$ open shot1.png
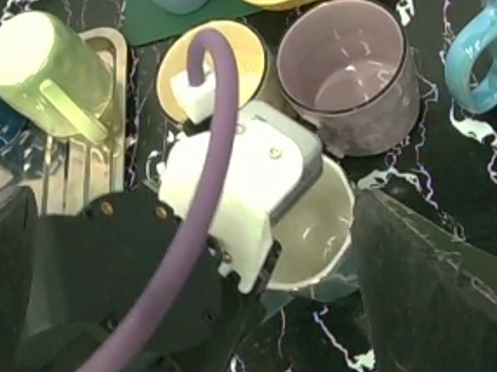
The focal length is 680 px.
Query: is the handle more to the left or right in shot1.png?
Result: left
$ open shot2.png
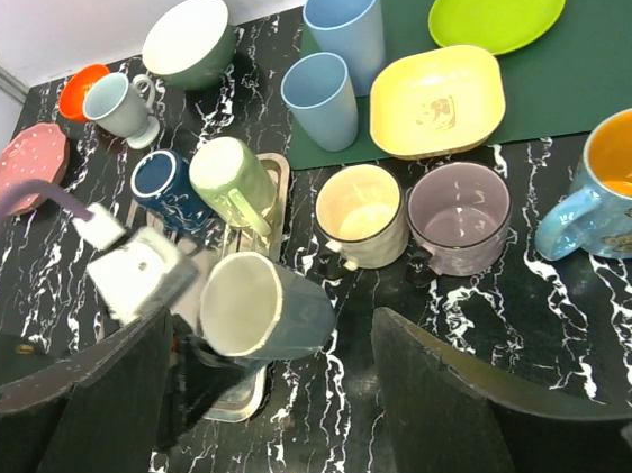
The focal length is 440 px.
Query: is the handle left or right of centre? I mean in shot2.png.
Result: right
